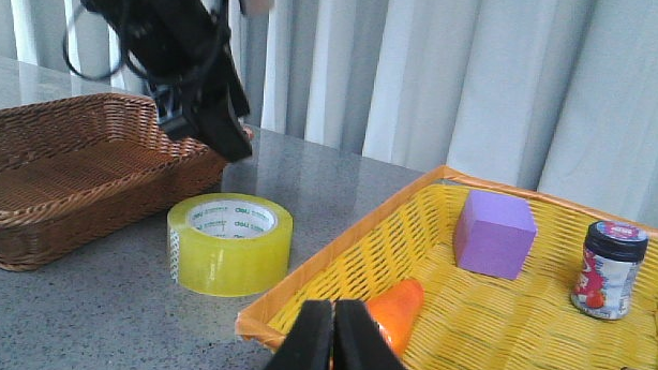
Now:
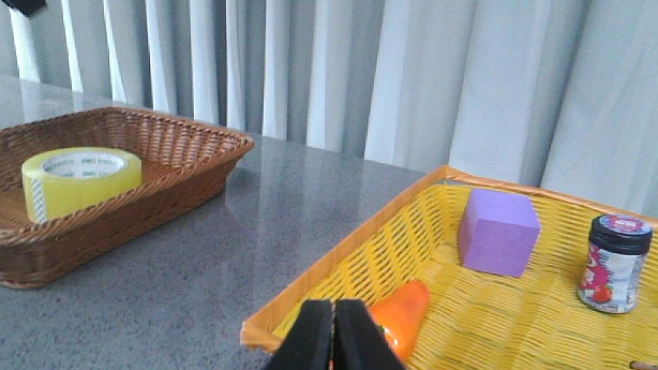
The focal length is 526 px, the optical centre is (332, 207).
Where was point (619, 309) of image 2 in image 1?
[612, 315]
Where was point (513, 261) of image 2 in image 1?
[508, 263]
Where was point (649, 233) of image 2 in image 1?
[645, 241]
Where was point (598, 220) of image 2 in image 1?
[595, 226]
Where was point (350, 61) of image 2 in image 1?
[353, 58]
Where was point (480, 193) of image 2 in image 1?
[478, 194]
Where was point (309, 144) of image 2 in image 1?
[307, 139]
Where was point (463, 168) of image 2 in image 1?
[461, 169]
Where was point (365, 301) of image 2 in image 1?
[362, 299]
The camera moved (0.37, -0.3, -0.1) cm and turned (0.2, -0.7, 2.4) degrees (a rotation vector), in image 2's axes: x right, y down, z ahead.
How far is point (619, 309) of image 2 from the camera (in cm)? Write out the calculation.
Same point in image 1: (612, 315)
Lens distortion: small
With the camera's turn undone = (612, 315) rotated by (-0.2, 0.7, -2.4) degrees = (625, 306)
Shift in x = 625 - 619 = 6 px, too small to triangulate
Estimated depth ≈ 46.6 cm
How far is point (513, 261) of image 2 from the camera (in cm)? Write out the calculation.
Same point in image 1: (508, 263)
Lens distortion: small
With the camera's turn undone = (508, 263) rotated by (-0.2, 0.7, -2.4) degrees = (517, 258)
Shift in x = 517 - 513 = 4 px, too small to triangulate
Estimated depth ≈ 50.5 cm
